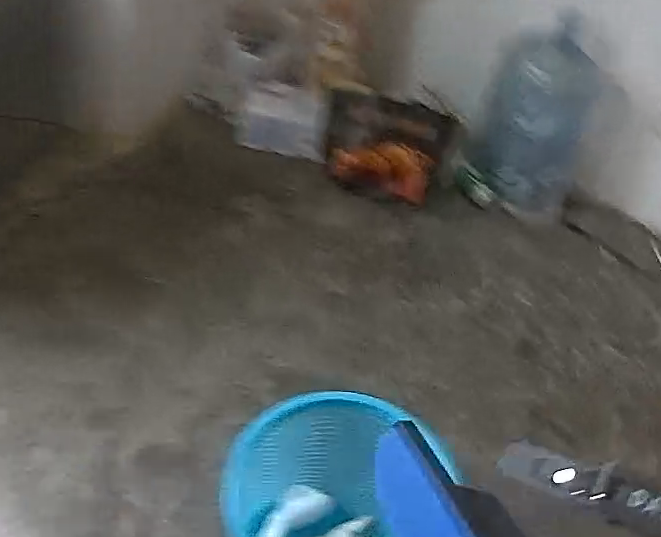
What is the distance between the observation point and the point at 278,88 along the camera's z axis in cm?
138.0

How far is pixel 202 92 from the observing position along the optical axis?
4.744 feet

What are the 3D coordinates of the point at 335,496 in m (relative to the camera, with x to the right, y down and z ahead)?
(0.016, 0.281, 0.736)

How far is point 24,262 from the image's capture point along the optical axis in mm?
962

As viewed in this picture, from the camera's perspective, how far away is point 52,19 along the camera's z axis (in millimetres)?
1019

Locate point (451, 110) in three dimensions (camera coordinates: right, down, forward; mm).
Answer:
(334, -410, 1584)

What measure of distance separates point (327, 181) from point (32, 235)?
631mm

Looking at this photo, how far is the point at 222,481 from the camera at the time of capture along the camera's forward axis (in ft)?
2.563

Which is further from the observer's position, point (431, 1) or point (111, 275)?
point (431, 1)

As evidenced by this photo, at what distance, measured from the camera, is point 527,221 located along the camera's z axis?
55.90 inches

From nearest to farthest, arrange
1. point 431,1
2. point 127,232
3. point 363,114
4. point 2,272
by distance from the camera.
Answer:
point 2,272 → point 127,232 → point 363,114 → point 431,1

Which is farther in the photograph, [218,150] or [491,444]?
[218,150]

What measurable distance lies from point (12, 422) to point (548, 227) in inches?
48.06

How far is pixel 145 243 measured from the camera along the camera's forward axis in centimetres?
106.7

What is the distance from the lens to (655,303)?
1.334m

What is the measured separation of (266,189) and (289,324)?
0.363 m

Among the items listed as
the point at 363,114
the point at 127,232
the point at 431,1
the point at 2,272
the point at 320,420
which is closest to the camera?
the point at 320,420

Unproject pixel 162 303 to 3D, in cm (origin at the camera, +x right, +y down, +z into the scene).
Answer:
(-27.2, 5.7, 97.6)

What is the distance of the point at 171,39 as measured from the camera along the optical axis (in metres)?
1.248

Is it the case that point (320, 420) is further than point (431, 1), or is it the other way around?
point (431, 1)

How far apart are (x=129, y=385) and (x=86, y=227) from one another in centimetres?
36.1

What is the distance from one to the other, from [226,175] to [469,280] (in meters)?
0.542

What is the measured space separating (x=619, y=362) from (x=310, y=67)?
3.138ft
